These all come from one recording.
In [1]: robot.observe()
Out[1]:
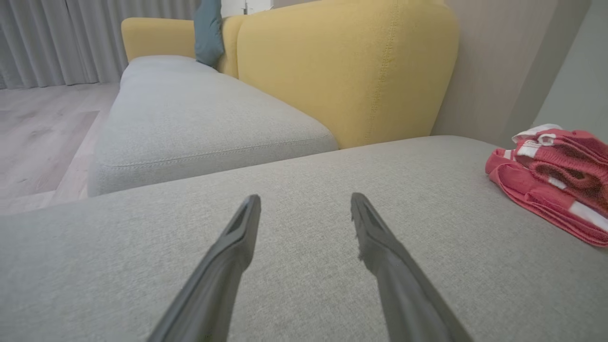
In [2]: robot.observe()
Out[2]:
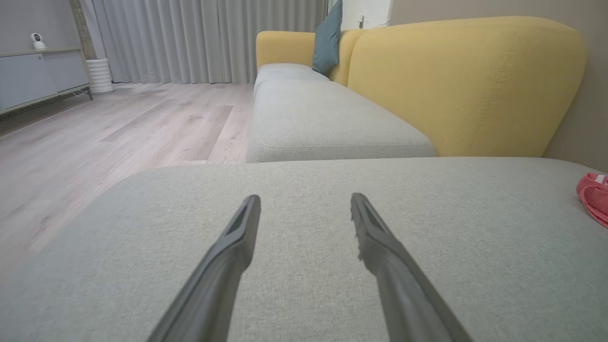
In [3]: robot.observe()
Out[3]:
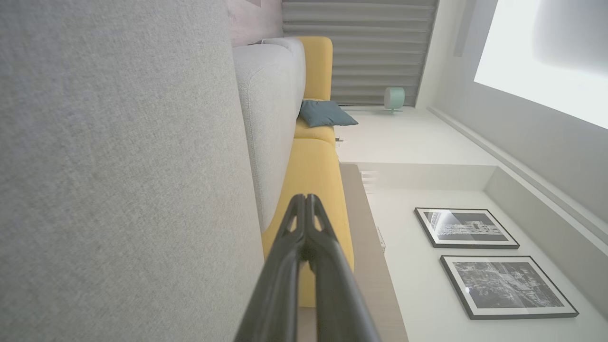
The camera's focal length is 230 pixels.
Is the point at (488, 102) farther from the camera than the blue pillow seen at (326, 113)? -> yep
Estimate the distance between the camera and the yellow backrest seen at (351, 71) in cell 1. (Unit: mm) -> 594 mm from the camera.
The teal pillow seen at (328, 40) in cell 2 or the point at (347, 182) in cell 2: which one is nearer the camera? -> The point at (347, 182) in cell 2, I think.
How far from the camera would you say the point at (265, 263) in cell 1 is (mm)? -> The point at (265, 263) in cell 1 sits about 182 mm away.
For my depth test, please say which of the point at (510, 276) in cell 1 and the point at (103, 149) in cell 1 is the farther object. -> That's the point at (103, 149) in cell 1.
